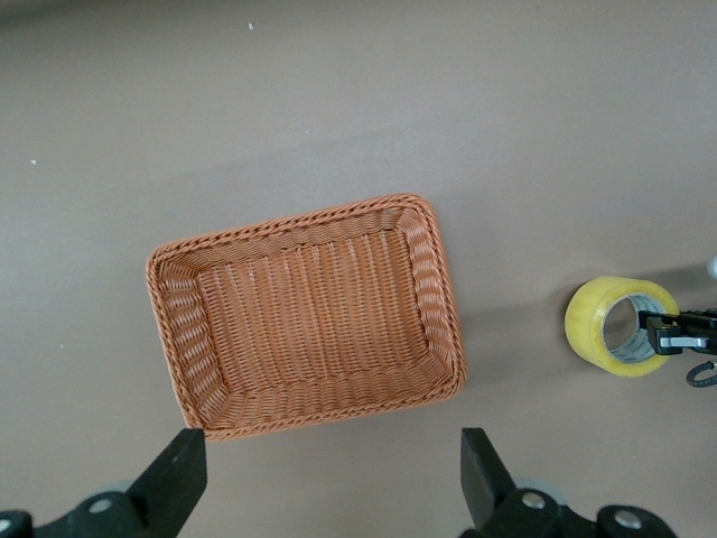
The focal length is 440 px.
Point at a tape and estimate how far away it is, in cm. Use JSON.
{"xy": [622, 325], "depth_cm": 55.0}
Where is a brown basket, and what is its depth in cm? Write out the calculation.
Position in the image: (169, 335)
Endpoints: (165, 351), (452, 289)
Size in pixels = sqrt((452 - 165)^2 + (351 - 289)^2) = 294 px
Real size ≈ 34.0 cm
Depth = focal length * real size / size in pixels = 440 * 34.0 / 294 = 50.9 cm
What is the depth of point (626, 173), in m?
0.53
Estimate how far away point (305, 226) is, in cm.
49.6
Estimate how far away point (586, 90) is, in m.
0.52
